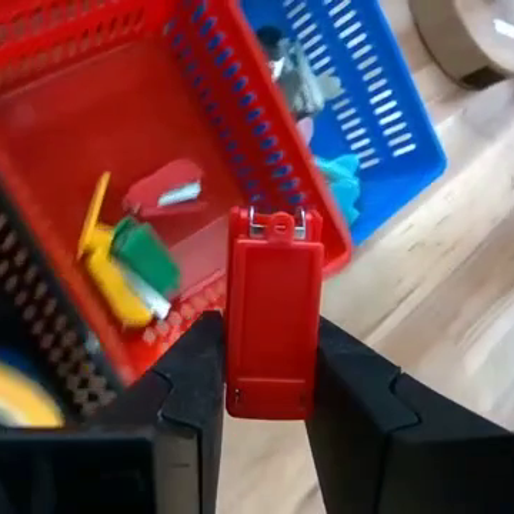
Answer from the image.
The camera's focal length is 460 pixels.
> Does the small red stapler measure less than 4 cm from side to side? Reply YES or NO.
YES.
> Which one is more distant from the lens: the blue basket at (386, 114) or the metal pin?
The blue basket.
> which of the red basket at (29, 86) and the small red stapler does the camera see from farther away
The red basket.
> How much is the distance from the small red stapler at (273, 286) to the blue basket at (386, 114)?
23.1 cm.
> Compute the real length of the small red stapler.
4.0 cm.
